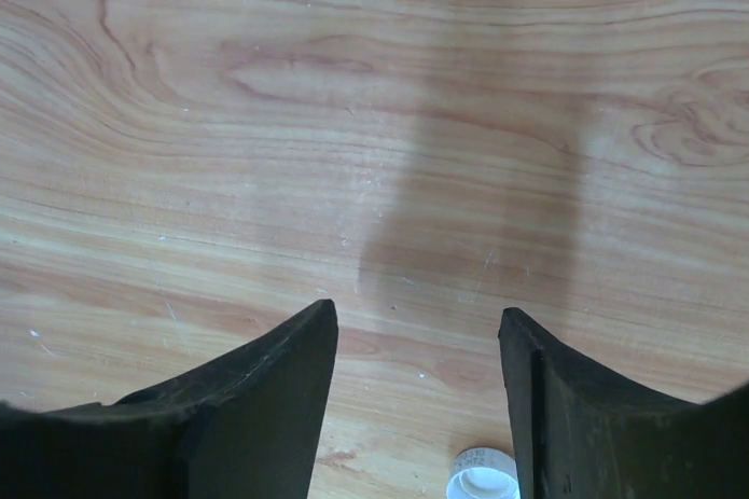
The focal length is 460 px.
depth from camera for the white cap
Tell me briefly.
The scene depth at the white cap is 19.5 cm.
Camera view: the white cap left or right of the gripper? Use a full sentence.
Relative to my fingers, the white cap is on my right.
